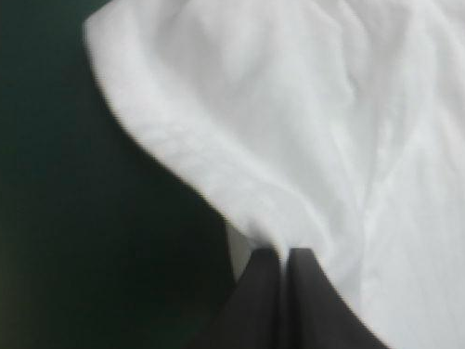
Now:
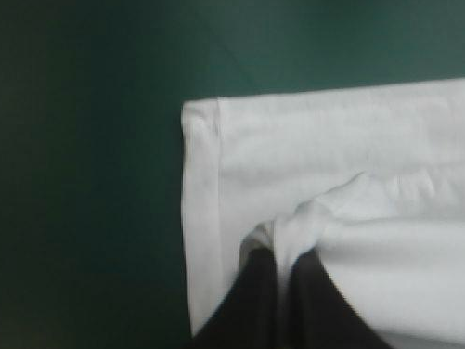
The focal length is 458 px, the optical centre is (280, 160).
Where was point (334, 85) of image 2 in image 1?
out of view
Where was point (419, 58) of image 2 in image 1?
out of view
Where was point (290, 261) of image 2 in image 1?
moved
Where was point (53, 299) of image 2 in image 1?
[51, 157]
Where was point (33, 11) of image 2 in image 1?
out of view
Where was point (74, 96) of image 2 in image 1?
out of view
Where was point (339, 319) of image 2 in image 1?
on the gripper
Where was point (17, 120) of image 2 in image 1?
out of view
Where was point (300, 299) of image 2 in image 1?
on the gripper
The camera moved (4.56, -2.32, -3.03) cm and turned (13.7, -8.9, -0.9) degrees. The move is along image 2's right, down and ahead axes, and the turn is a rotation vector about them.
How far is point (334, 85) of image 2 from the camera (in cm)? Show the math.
In image 1: out of view, so can't triangulate
Depth by eye: about 27.1 cm
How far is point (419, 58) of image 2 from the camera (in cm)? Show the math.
In image 1: out of view, so can't triangulate
Depth by eye: about 28.5 cm
